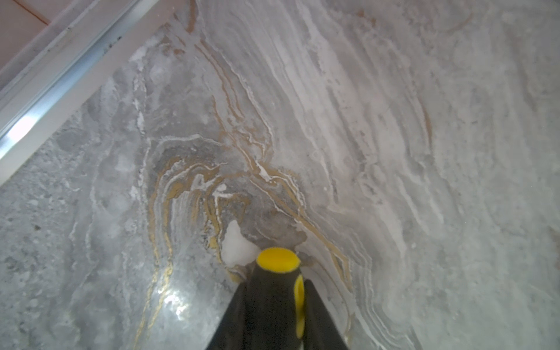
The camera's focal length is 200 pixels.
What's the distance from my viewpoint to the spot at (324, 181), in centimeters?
10.1 centimeters
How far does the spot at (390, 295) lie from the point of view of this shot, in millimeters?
101 millimeters
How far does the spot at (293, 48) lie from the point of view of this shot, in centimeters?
10.1 centimeters
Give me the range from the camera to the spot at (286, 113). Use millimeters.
100 millimeters
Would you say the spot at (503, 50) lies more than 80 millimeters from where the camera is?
yes
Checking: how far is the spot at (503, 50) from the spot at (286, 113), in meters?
0.120 meters
